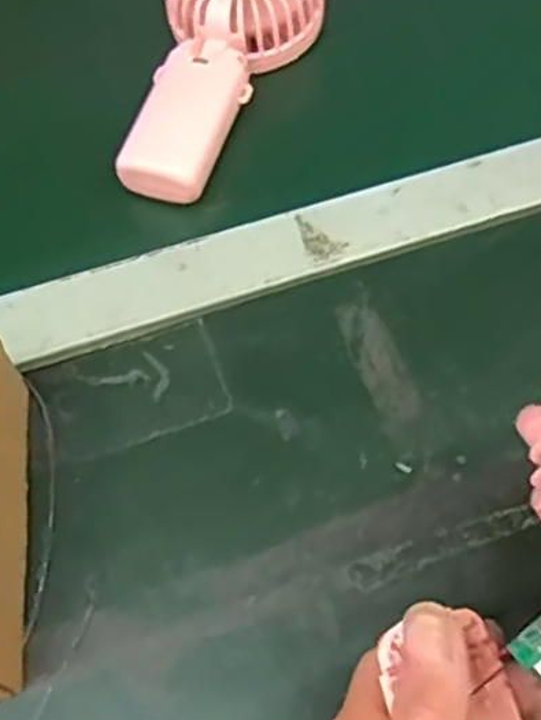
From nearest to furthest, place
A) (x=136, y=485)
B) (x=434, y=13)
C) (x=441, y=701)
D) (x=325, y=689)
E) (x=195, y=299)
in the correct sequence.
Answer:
(x=441, y=701) → (x=325, y=689) → (x=136, y=485) → (x=195, y=299) → (x=434, y=13)

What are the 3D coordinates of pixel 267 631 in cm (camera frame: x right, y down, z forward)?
(-0.1, 11.0, 33.4)

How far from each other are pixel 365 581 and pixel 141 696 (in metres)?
0.099

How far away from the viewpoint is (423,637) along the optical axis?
0.248 metres

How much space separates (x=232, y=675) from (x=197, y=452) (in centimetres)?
9.7

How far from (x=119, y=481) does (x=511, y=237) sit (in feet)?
0.732

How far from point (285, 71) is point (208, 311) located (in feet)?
0.549

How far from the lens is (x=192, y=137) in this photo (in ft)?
1.459

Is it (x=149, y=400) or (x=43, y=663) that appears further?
(x=149, y=400)

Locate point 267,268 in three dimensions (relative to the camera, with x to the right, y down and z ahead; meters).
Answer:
(-0.001, -0.044, 0.417)

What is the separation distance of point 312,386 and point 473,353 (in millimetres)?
77

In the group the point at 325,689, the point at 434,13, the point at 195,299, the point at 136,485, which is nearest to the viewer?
the point at 325,689

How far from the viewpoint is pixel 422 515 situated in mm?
353

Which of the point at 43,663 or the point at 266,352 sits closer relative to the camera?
the point at 43,663

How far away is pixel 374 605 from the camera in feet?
1.102

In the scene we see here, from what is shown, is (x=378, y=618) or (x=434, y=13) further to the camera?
(x=434, y=13)

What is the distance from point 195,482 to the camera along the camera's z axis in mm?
365

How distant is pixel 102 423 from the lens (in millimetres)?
380

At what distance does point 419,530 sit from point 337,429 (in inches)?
2.29

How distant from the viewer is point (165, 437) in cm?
37.7

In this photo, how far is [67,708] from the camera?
0.318 metres

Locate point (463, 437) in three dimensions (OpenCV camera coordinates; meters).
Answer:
(0.086, 0.035, 0.373)

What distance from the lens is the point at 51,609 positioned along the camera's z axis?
335mm
